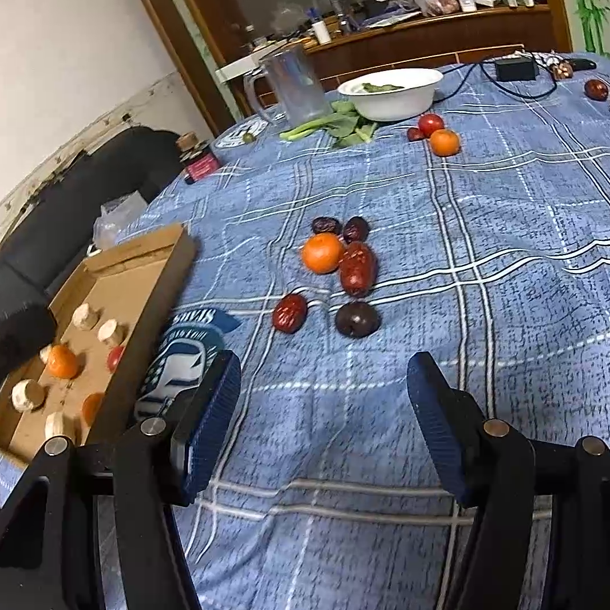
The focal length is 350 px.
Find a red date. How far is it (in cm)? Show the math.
Position in the image: (290, 311)
Endpoints: (281, 331), (299, 295)
Apparent size = √((299 − 281)² + (331 − 295)²) = 40 px
Actual size ≈ 2.9 cm
Distance = focal length × actual size / apparent size = 350 × 2.9 / 40 = 25.4 cm
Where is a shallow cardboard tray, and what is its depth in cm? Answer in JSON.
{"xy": [131, 282], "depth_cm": 39.1}
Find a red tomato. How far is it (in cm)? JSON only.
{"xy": [430, 122], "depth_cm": 37.9}
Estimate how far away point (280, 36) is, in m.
1.212
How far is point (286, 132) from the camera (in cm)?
55.8
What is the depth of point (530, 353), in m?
0.160
